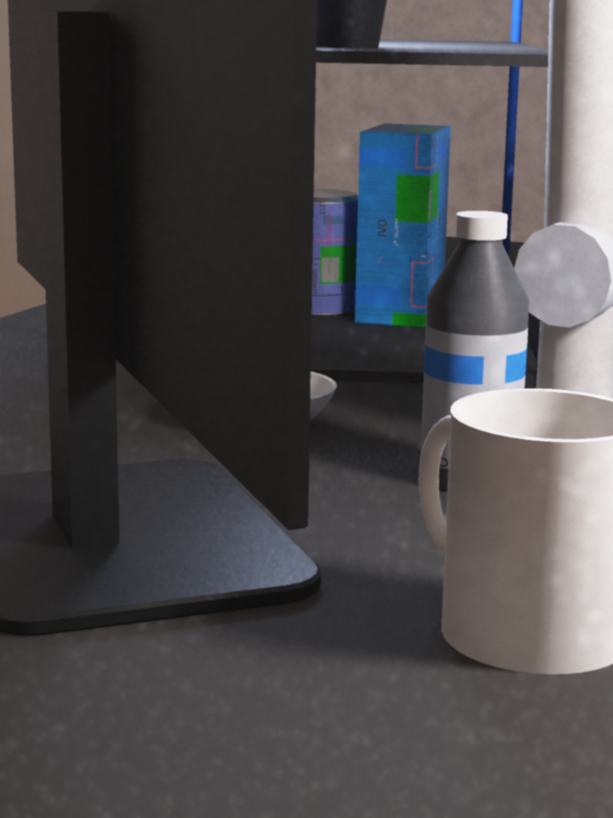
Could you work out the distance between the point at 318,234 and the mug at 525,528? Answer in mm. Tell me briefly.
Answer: Just about 717 millimeters.
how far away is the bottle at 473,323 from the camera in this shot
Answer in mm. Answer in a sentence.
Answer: The camera is 860 millimeters from the bottle at 473,323.
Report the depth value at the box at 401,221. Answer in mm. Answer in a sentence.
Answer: That's 1288 millimeters.
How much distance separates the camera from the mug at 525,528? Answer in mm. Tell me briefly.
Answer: Looks like 636 millimeters.
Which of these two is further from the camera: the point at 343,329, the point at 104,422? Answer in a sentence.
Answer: The point at 343,329 is more distant.
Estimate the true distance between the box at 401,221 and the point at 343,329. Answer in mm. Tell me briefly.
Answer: Just about 107 millimeters.
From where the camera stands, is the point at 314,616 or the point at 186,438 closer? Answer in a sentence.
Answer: That's the point at 314,616.
